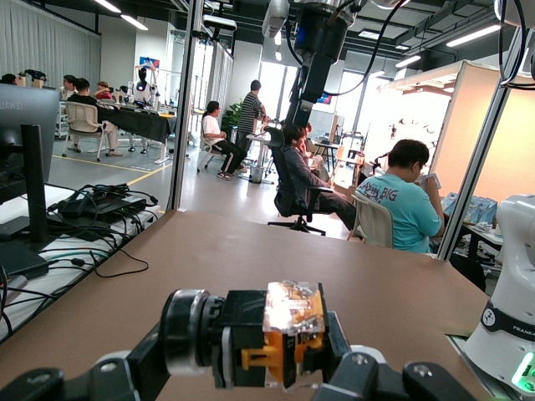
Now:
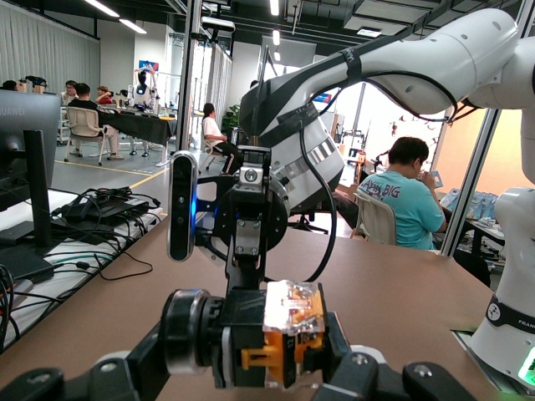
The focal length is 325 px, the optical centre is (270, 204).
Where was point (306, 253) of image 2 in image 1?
[303, 254]
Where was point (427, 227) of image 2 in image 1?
[424, 231]
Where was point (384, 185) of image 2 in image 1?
[382, 187]
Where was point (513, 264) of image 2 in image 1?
[510, 270]
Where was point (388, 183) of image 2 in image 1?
[386, 186]
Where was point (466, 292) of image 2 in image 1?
[461, 297]
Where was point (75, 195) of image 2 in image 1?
[72, 191]
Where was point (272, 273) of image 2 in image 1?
[269, 274]
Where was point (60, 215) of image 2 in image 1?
[56, 210]
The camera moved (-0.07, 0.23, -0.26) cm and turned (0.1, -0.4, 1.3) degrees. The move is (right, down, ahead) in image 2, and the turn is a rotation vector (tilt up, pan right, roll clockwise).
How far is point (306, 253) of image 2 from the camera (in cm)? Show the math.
Same point in image 1: (303, 254)
Lens distortion: small
With the camera's turn undone = (303, 254) rotated by (-0.1, 0.4, -1.3) degrees = (306, 254)
Shift in y = 254 - 253 = 1 px, too small to triangulate
Depth by eye: about 122.2 cm
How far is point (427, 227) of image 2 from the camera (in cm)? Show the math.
Same point in image 1: (424, 231)
Lens distortion: small
With the camera's turn undone = (424, 231) rotated by (-0.1, 0.4, -1.3) degrees = (427, 228)
Shift in y = 228 - 227 = 1 px, too small to triangulate
Depth by eye: about 185.3 cm
